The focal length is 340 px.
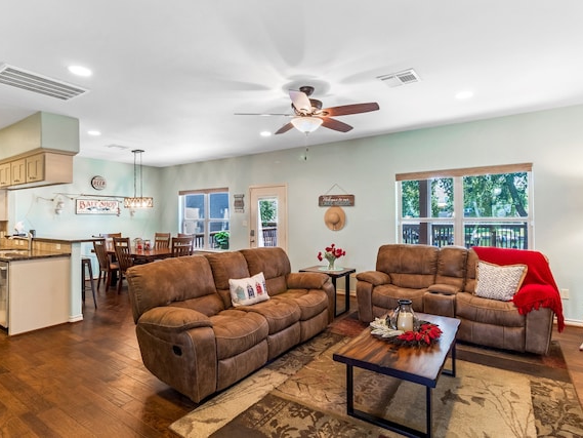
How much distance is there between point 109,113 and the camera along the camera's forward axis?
412 centimetres

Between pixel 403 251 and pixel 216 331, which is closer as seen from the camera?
pixel 216 331

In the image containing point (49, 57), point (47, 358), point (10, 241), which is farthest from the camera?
point (10, 241)

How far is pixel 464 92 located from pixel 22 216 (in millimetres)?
7162

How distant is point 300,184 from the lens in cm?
615

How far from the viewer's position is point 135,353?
334cm

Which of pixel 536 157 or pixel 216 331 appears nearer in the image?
pixel 216 331

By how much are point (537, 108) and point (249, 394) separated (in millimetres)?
4469

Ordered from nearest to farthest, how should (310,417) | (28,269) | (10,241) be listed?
(310,417)
(28,269)
(10,241)

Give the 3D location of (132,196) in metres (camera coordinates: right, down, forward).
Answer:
(-3.65, -0.52, 7.77)

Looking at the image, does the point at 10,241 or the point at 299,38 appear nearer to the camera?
the point at 299,38

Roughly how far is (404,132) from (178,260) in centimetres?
373

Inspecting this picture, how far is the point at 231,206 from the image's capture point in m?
7.11

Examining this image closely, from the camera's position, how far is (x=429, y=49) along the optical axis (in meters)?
2.65

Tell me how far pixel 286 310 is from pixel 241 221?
3.98 meters

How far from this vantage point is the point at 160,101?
3724 mm

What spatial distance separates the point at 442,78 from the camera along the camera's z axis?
10.5 ft

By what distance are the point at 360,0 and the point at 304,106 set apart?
1.04 m

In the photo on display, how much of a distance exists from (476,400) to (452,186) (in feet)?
10.4

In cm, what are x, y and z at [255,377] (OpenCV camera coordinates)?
(-30, 131, 280)

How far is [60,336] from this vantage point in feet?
12.4

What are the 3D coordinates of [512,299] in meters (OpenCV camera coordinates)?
(2.23, 0.81, 3.43)

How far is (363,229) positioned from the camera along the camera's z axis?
18.0 feet
